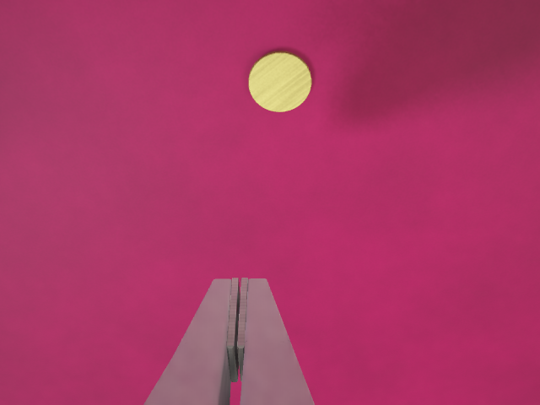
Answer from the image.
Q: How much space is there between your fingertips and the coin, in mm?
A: 72 mm
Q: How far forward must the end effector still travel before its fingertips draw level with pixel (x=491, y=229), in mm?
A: 60 mm
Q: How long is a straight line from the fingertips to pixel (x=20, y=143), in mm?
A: 104 mm
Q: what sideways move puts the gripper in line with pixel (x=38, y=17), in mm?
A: 63 mm left
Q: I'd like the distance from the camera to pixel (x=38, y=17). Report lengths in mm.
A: 144 mm
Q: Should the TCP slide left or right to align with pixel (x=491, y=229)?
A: Right
